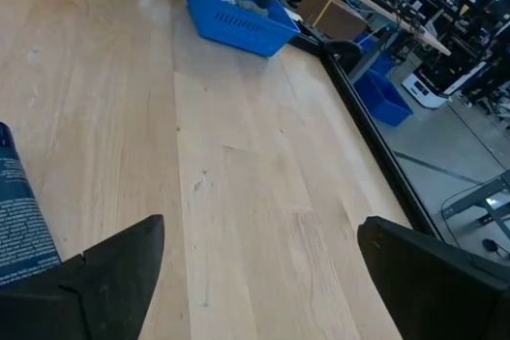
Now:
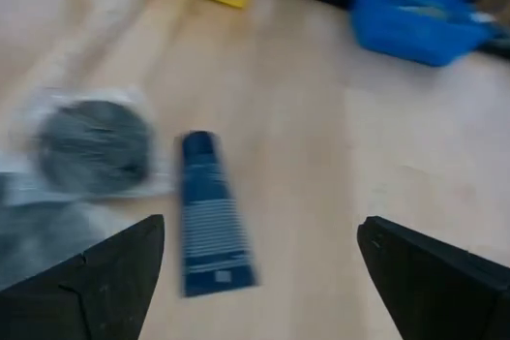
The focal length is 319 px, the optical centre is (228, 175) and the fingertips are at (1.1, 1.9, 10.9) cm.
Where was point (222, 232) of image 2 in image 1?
[20, 237]
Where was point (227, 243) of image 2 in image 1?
[27, 248]
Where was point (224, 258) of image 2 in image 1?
[23, 266]
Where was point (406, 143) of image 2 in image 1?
[232, 125]
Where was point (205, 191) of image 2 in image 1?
out of view
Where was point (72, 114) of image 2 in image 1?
out of view
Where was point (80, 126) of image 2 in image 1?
out of view
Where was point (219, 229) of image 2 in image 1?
[15, 233]
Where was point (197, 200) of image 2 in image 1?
out of view
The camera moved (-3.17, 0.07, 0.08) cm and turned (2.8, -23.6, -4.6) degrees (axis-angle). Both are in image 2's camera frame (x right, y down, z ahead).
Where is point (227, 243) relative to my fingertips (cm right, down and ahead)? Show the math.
In image 1: (27, 248)
Lens distortion: small
With the camera's turn undone = (27, 248) rotated by (-2.8, 23.6, 4.6) degrees = (174, 243)
Disparity in x = 174 - 227 = -53 px
Pixels from centre = 174 - 228 = -54 px
Depth = (focal length × move right - pixels from centre × move ahead) / disparity = (319 × (-3.17) - (-54) × 0.08) / (-53) = (-1011.23 - (-4.32)) / (-53) = -1006.91 / (-53) = 19.0 cm
Right of the camera = (x - centre x) × depth / focal length = (227 - 228) × 19.0 / 319 = -0.1 cm
Down from the camera = (y - centre y) × depth / focal length = (243 - 175) × 19.0 / 319 = 4.1 cm
From the fingertips = (right, down, depth) - fingertips = (-0.1, 4.1, 19.0) - (1.1, 1.9, 10.9) = (-1.2, 2.2, 8.1) cm
Between the fingers? no
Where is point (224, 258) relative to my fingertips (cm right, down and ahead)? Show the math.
In image 1: (23, 266)
Lens distortion: small
With the camera's turn undone = (23, 266) rotated by (-2.8, 23.6, 4.6) degrees = (169, 258)
Disparity in x = 169 - 224 = -55 px
Pixels from centre = 169 - 228 = -59 px
Depth = (focal length × move right - pixels from centre × move ahead) / disparity = (319 × (-3.17) - (-59) × 0.08) / (-55) = (-1011.23 - (-4.72)) / (-55) = -1006.51 / (-55) = 18.3 cm
Right of the camera = (x - centre x) × depth / focal length = (224 - 228) × 18.3 / 319 = -0.2 cm
Down from the camera = (y - centre y) × depth / focal length = (258 - 175) × 18.3 / 319 = 4.8 cm
From the fingertips = (right, down, depth) - fingertips = (-0.2, 4.8, 18.3) - (1.1, 1.9, 10.9) = (-1.3, 2.9, 7.4) cm
Between the fingers? no
